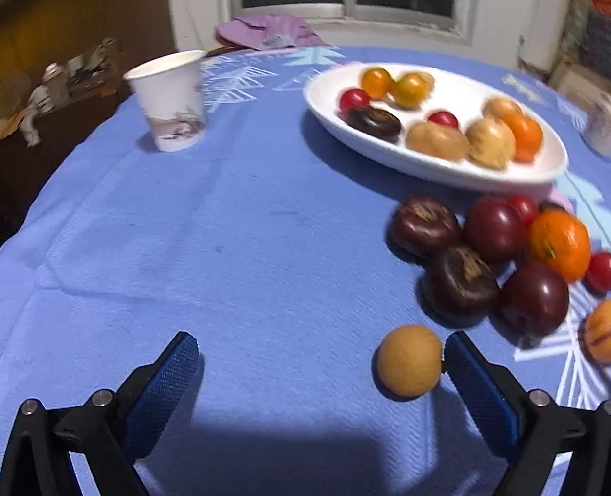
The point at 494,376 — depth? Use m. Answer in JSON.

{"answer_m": 0.072}

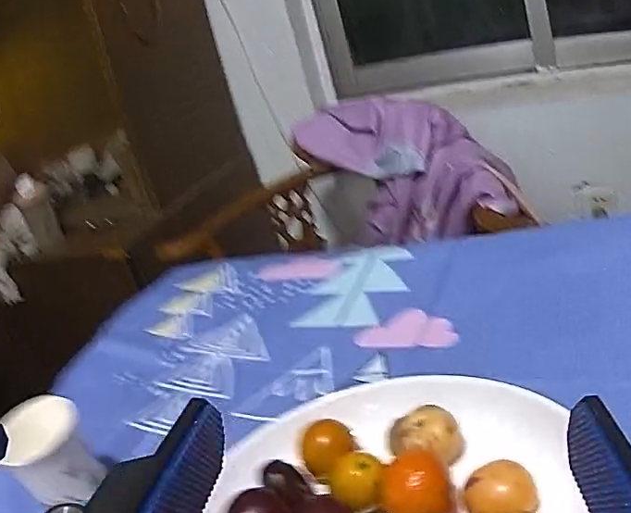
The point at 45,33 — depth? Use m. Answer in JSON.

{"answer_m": 1.490}

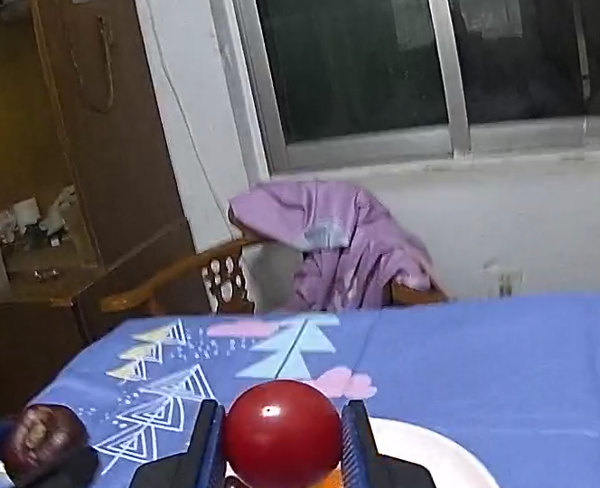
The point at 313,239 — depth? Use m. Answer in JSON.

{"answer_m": 1.220}

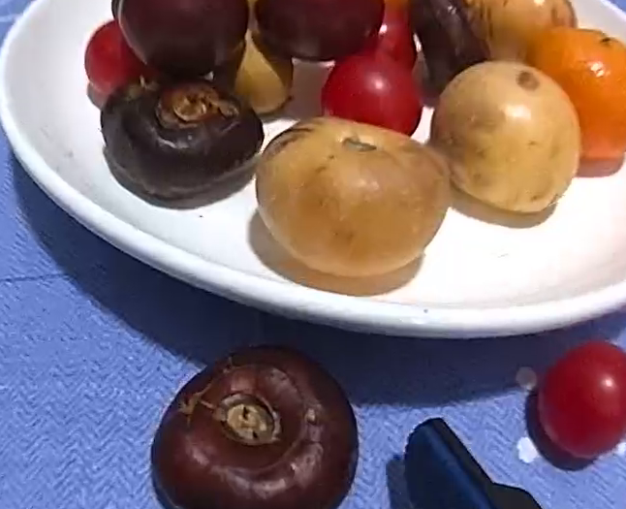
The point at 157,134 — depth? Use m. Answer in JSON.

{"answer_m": 0.153}

